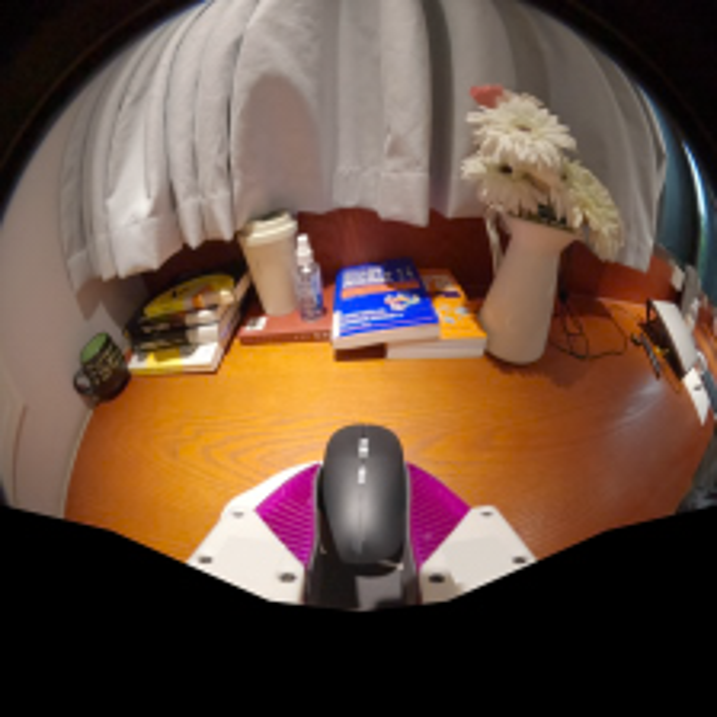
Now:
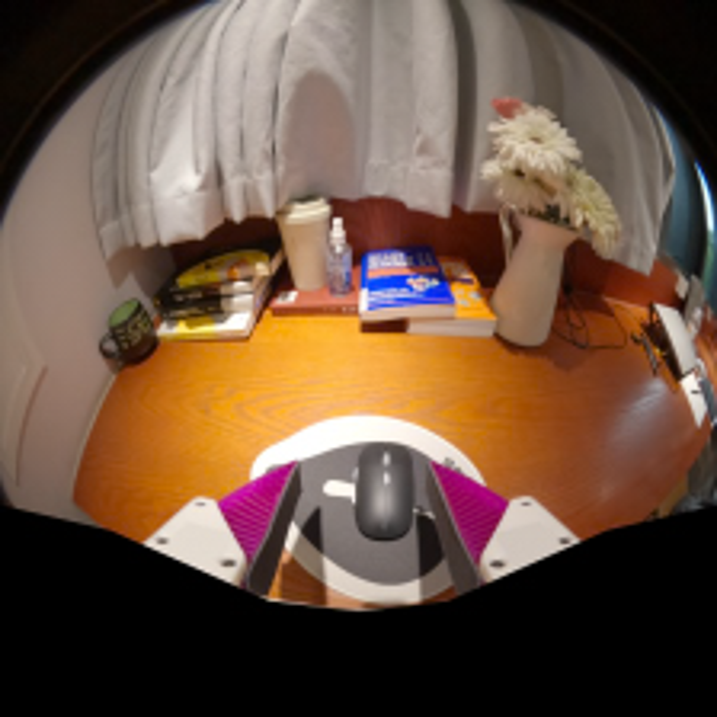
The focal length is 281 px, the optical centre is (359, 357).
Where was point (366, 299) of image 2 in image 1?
[339, 323]
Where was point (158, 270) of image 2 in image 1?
[131, 297]
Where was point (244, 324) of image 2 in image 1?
[211, 357]
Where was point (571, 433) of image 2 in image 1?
[573, 459]
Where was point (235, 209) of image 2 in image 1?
[190, 234]
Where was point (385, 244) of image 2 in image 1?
[361, 259]
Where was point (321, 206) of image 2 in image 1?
[285, 223]
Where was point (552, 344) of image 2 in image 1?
[549, 358]
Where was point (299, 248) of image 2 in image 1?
[264, 270]
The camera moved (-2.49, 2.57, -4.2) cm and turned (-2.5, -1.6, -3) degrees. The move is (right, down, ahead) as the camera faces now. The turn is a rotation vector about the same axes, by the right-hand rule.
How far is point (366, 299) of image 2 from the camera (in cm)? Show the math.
Same point in image 1: (339, 323)
Lens distortion: small
With the camera's turn undone = (339, 323) rotated by (2.5, 1.6, 3) degrees = (349, 310)
Shift in x = 349 - 366 = -17 px
Pixels from centre = 349 - 359 = -10 px
Depth = (focal length * move right - pixels from centre * move ahead) / shift = (281 * (-2.49) - (-10) * (-4.2)) / (-17) = (-699.69 - 42) / (-17) = -741.69 / (-17) = 43.6 cm
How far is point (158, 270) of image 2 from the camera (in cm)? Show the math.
Same point in image 1: (131, 297)
Lens distortion: too large to triangulate
Estimated depth ~ 51.2 cm
